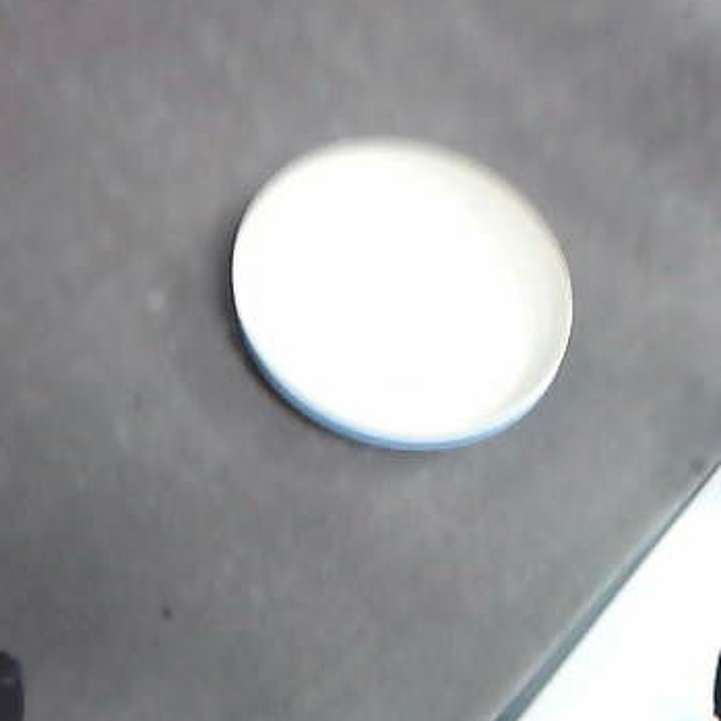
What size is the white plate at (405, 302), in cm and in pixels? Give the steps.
Physical span ~ 20.4 cm
Opposite edges: (234, 293), (569, 293)
Span in the image = 569 - 234 = 335 px
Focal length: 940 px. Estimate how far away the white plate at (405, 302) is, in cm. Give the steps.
Distance = focal length * physical span / span in the image = 940 * 20.4 / 335 = 57.2 cm
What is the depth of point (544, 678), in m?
0.488
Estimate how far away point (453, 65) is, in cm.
69.1
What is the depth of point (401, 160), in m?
0.610
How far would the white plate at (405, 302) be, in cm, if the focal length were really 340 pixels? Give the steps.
Distance = focal length * physical span / span in the image = 340 * 20.4 / 335 = 20.7 cm
